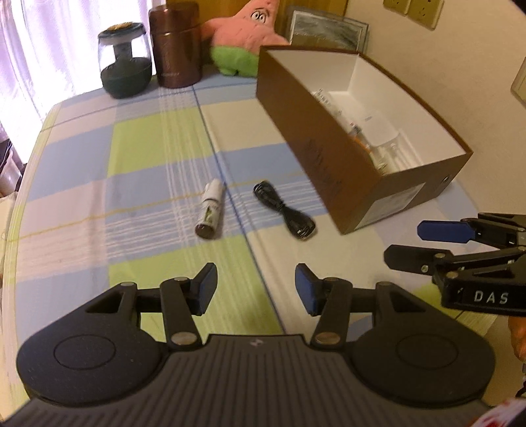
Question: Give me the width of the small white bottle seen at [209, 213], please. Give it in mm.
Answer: about 26 millimetres

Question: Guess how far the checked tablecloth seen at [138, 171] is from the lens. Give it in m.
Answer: about 0.34 metres

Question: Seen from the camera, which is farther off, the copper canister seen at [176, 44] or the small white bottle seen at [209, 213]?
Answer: the copper canister

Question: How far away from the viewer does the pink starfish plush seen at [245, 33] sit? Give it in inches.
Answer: about 17 inches

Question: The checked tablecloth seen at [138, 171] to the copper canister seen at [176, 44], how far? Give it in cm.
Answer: about 29 centimetres

